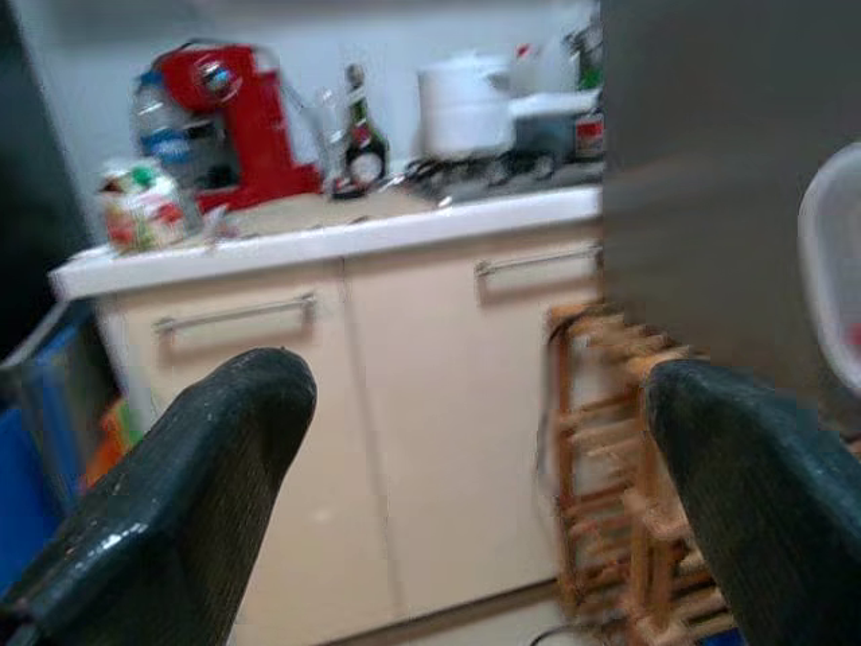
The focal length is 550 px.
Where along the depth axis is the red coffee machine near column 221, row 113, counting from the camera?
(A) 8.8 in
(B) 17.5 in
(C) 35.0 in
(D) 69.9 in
C

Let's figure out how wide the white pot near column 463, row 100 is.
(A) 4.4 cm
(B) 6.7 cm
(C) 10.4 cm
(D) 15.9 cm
D

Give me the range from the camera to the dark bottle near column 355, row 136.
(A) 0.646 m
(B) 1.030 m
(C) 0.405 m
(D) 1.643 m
B

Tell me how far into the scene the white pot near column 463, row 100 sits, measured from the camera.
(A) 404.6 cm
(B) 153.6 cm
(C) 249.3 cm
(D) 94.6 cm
D

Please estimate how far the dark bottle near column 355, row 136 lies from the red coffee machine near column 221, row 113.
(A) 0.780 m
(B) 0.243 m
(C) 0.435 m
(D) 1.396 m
B

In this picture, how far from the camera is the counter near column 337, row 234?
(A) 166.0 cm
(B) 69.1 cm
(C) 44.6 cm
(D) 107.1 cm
B

